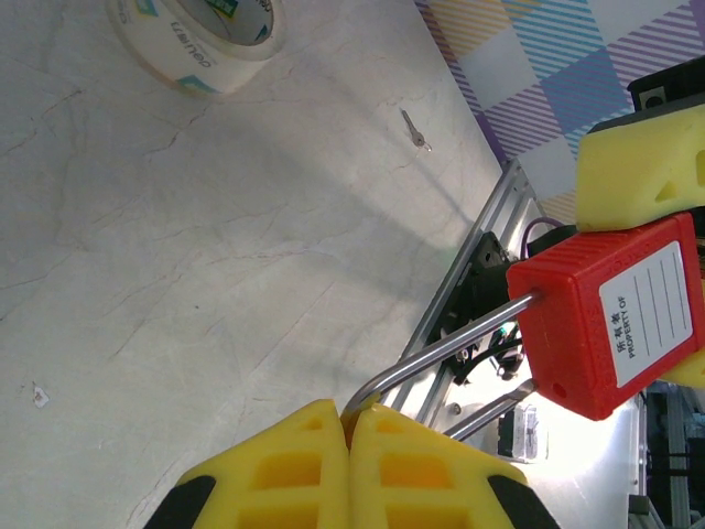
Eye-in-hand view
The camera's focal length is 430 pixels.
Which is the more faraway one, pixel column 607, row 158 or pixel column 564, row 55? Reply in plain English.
Between pixel column 607, row 158 and pixel column 564, row 55, the object deeper in the scene is pixel column 564, row 55.
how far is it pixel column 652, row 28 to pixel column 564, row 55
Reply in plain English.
The straight-line distance between pixel column 652, row 28 and pixel column 564, row 55 is 9.8 cm.
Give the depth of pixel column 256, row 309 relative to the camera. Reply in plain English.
In camera coordinates, pixel column 256, row 309 has a depth of 28.1 cm.
